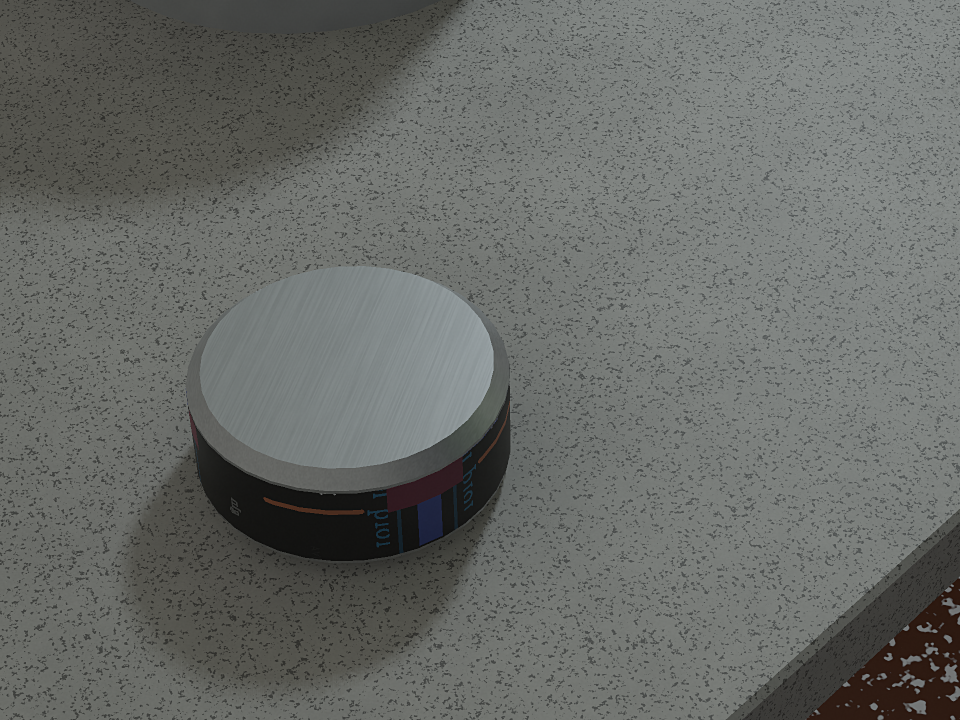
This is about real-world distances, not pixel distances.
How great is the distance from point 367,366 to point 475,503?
45 millimetres

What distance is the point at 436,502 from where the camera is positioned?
589 millimetres

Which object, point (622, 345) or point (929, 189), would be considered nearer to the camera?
point (622, 345)

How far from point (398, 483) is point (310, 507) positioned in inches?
0.92

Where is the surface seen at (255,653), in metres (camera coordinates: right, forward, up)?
(-0.056, 0.579, -0.073)

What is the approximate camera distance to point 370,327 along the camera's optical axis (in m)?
0.614

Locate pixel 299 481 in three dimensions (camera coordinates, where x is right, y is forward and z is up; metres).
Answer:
(-0.045, 0.577, -0.030)

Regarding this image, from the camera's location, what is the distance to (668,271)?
0.681 meters

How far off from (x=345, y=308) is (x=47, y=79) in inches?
7.46

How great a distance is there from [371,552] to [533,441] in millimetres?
63

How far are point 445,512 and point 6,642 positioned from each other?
11.6 centimetres

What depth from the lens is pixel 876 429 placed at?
2.073 ft

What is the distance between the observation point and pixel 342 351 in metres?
0.607

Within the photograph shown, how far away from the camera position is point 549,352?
657 millimetres

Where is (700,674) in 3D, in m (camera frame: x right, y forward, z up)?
(0.054, 0.571, -0.078)

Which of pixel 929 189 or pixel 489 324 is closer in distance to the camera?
pixel 489 324

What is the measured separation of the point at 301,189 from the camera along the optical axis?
0.712m

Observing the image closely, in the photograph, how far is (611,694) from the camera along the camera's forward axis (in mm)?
567

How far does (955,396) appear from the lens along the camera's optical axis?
2.102 feet

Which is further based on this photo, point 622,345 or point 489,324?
point 622,345

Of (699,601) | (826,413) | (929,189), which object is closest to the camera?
(699,601)

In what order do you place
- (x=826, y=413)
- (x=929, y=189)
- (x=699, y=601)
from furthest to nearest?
(x=929, y=189) > (x=826, y=413) > (x=699, y=601)

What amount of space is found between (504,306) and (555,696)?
0.144 m
